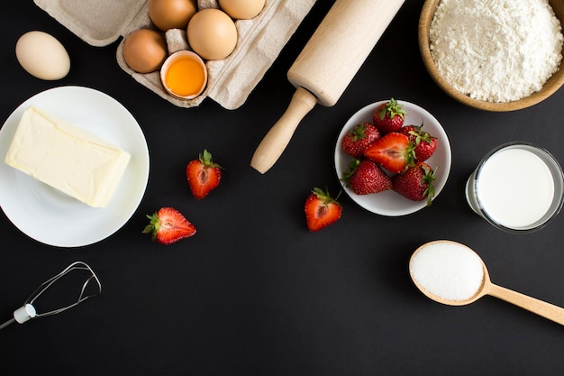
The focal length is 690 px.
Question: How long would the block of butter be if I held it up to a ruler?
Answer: Approximately 10.5 centimeters.

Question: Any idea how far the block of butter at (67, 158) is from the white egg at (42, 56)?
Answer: Approximately 9.8 centimeters.

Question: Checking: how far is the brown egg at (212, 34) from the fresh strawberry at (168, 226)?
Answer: Approximately 18.5 centimeters.

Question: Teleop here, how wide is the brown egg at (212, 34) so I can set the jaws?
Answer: Approximately 4.3 centimeters.

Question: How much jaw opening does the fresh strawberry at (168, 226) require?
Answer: Approximately 3.5 centimeters.

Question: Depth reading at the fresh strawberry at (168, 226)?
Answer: Approximately 66.1 centimeters.

